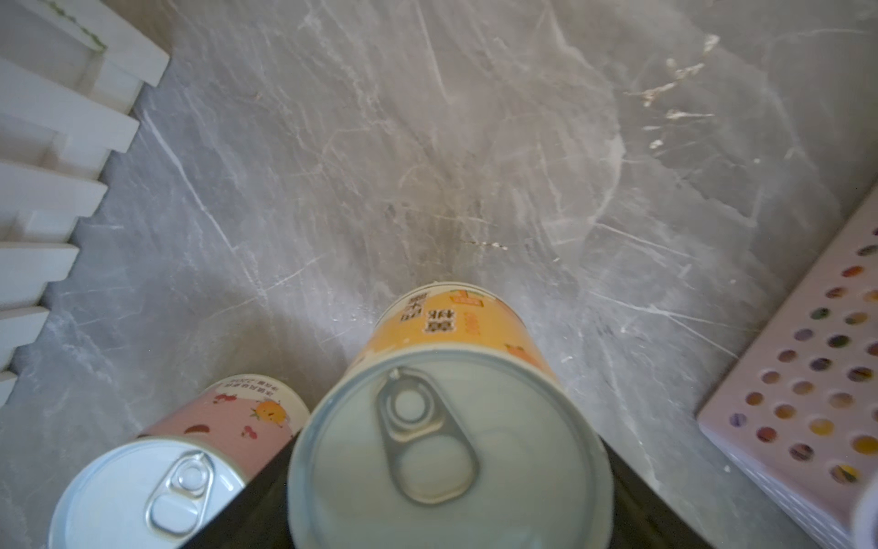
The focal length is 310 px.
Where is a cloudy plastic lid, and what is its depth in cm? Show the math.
Pixel: (504, 479)
Edge pixels: (295, 449), (603, 449)
Size in pixels = 603 - 295 = 308 px
Actual size: about 7.1 cm
Depth = focal length * actual size / size in pixels = 310 * 7.1 / 308 = 7.1 cm
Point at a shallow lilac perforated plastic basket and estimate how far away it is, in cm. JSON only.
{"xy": [788, 416], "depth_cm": 15.4}
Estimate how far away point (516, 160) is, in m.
0.183
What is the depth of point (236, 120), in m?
0.170
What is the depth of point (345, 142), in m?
0.175
